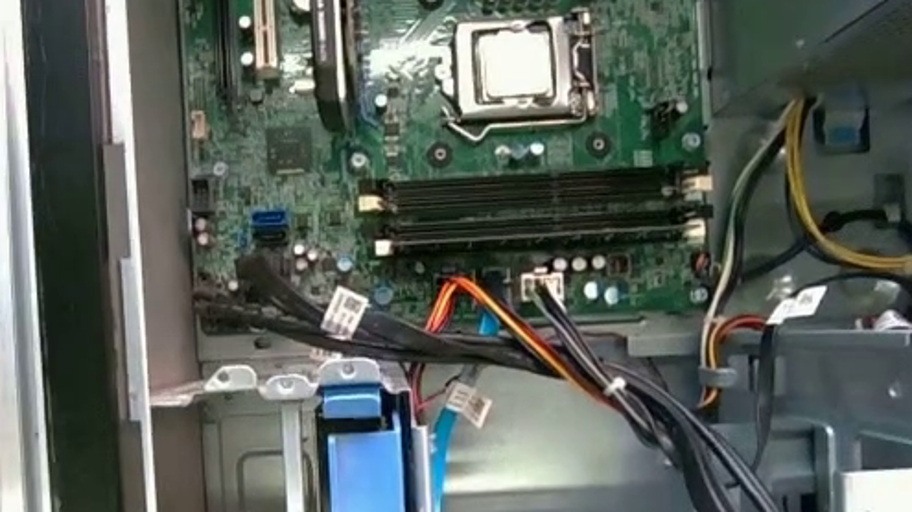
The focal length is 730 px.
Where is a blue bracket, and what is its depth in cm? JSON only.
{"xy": [363, 455], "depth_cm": 21.0}
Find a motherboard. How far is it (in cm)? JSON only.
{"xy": [437, 91], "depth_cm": 34.5}
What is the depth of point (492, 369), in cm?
36.3
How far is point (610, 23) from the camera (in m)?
0.34
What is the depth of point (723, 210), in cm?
34.6
